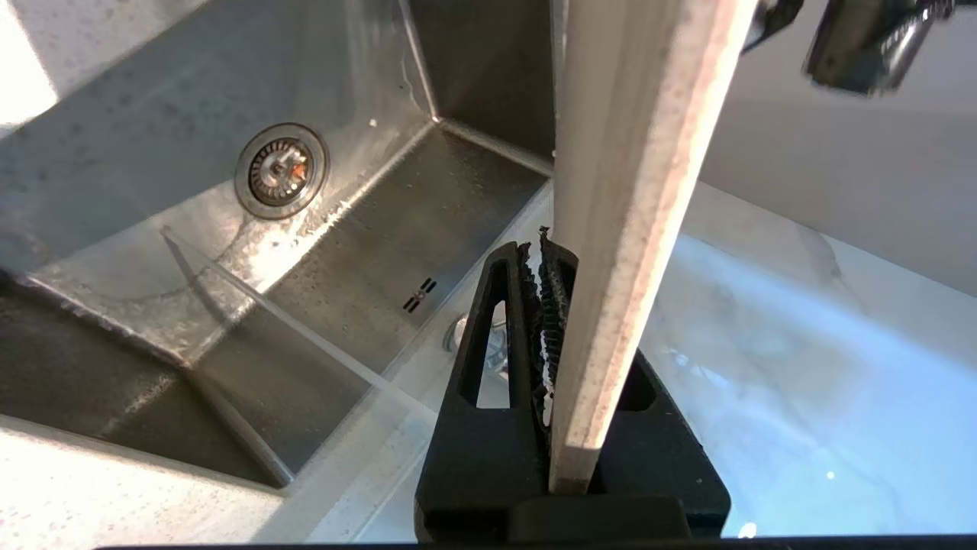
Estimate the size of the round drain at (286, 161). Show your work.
Physical span ≈ 11.5 cm
Endpoints: (252, 213), (308, 129)
Span in pixels = √((308 − 252)² + (213 − 129)²) = 101 px
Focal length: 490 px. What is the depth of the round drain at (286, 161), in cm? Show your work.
Depth = focal length × physical span ÷ span in pixels = 490 × 11.5 ÷ 101 = 55.8 cm
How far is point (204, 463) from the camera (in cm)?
43.3
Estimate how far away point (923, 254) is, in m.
0.607
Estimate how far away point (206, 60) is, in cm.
43.9
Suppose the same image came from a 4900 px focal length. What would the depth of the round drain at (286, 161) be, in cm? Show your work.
Depth = focal length × physical span ÷ span in pixels = 4900 × 11.5 ÷ 101 = 557.9 cm
